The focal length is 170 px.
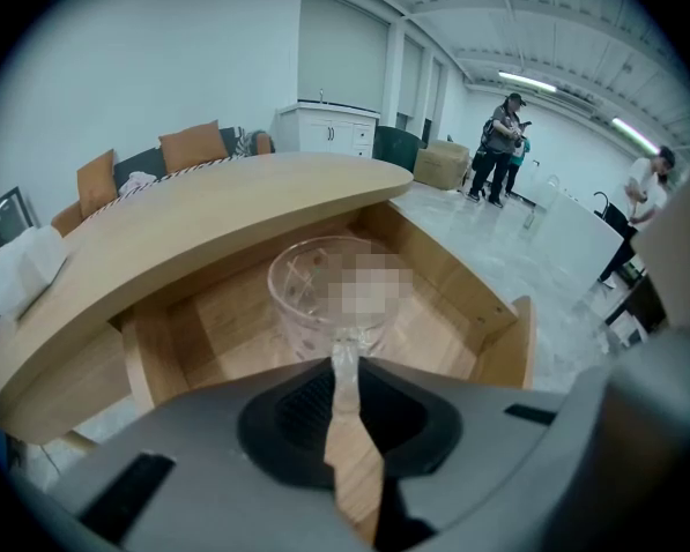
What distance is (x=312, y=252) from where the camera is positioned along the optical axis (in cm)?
14.6

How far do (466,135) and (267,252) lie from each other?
6.054 metres

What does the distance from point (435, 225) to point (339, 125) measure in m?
1.358

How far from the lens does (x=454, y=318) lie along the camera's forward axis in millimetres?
223

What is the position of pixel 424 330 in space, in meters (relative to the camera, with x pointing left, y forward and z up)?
(-0.099, 0.202, -0.069)

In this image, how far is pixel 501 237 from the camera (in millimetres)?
1187

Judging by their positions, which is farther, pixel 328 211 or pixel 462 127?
pixel 462 127

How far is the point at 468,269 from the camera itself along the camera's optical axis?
0.199 meters

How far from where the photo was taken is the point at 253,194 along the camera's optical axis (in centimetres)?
15.4

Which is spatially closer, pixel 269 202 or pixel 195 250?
pixel 195 250

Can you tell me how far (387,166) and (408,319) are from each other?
28.6cm

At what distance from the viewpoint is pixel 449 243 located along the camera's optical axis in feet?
3.271

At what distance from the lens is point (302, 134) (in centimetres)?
127.2

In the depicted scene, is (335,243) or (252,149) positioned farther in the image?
(252,149)

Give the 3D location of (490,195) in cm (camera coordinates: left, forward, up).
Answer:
(-216.3, 200.9, 118.9)

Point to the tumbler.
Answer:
(325, 295)

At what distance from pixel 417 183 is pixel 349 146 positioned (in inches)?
44.46

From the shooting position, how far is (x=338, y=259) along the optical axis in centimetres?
14.8
